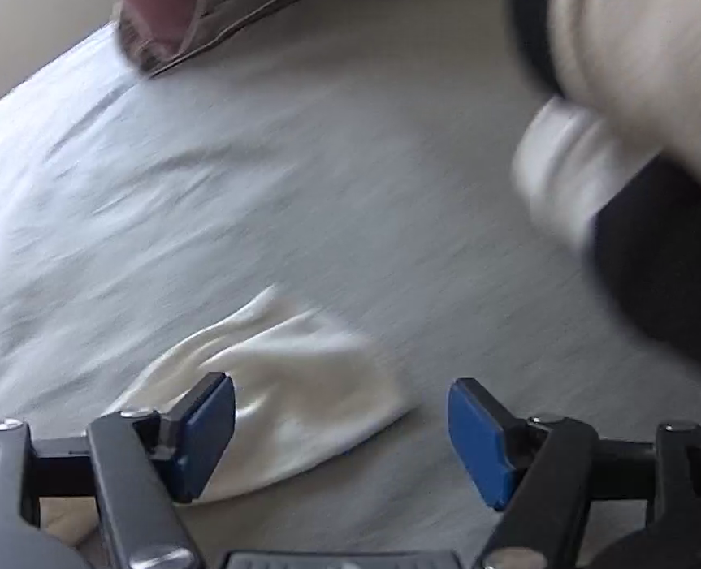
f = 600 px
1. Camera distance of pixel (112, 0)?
approx. 1844 millimeters
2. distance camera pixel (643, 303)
approx. 94 millimeters
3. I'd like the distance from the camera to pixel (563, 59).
approx. 92 millimeters
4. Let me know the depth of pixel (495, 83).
approx. 293 millimeters
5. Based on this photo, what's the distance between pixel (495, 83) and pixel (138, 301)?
approx. 212 millimeters
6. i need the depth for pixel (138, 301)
approx. 290 millimeters
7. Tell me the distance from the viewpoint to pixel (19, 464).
approx. 76 millimeters
